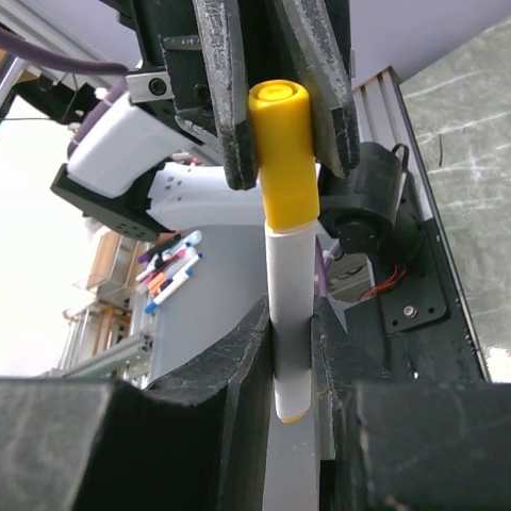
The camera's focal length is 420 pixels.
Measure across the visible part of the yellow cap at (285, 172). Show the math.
Actual size ≈ 3.3 cm
Endpoints: (277, 80), (291, 228)
Size in the image = √((291 - 277)² + (228 - 80)²) = 149 px
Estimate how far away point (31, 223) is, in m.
2.12
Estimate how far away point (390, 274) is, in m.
0.45
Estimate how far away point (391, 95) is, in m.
0.59
